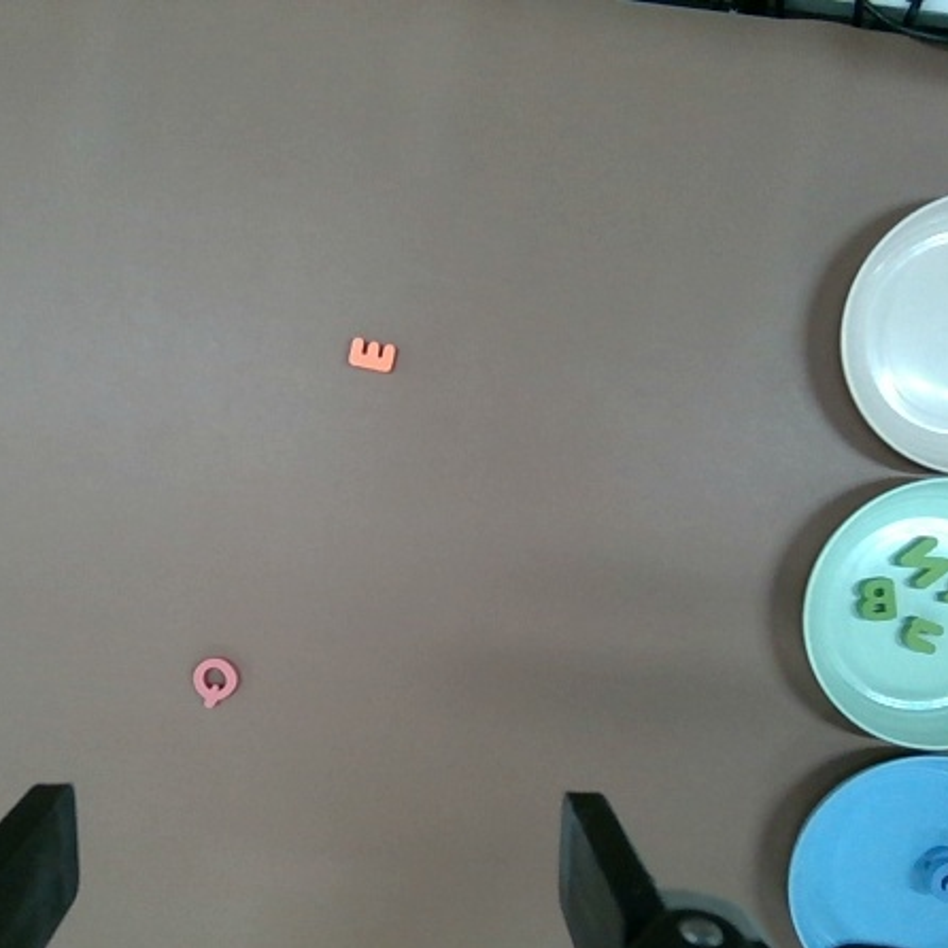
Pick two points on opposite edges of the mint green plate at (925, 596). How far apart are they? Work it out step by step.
Actual size ~ 19.5 cm
Edges: (924, 481), (924, 747)
Size in the image = 747 - 481 = 266 px
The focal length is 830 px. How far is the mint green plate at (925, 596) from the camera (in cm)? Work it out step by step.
Distance from the camera = focal length * actual size / size in the image = 830 * 19.5 / 266 = 60.8 cm
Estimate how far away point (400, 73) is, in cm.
59.3
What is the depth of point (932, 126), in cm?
58.5
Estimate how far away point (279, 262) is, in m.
0.606
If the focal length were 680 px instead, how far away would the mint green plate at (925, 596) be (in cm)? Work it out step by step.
Distance from the camera = focal length * actual size / size in the image = 680 * 19.5 / 266 = 49.8 cm
